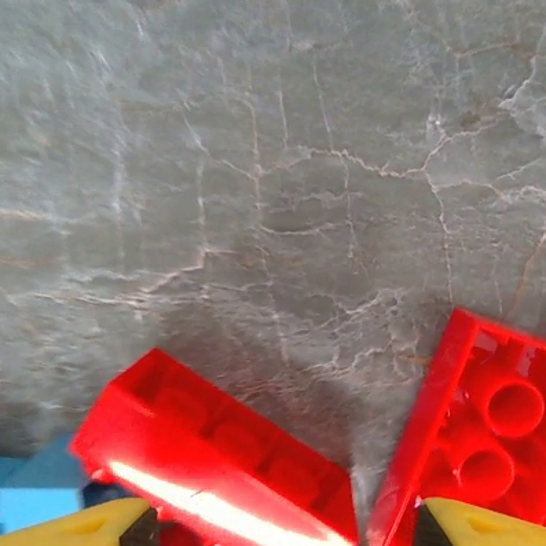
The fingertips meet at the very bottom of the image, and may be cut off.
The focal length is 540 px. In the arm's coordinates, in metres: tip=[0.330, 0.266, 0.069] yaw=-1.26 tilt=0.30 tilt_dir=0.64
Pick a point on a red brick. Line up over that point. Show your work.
Red brick: at (224, 469)
Going straight down, the gripper lands at: (303, 420)
Offset right in the picture ≈ -0.015 m
Offset up in the picture ≈ 0.000 m
Picture right, in the arm's axes = (cos(yaw), sin(yaw)) = (cos(-1.26), sin(-1.26)) = (0.306, -0.952)
Picture up, in the arm's axes = (-sin(yaw), cos(yaw)) = (0.952, 0.306)
Move = offset right · picture right + offset up · picture up = -0.015 · (0.306, -0.952) + 0.000 · (0.952, 0.306) = (-0.005, 0.014) m
Target = tip + move = (0.330, 0.266) + (-0.005, 0.014) = (0.325, 0.280) m
Length of the move = √((-0.005)² + 0.014²) = 0.015 m
Lined up before the move (within 0.02 m)? 0.015 < 0.02, so yes
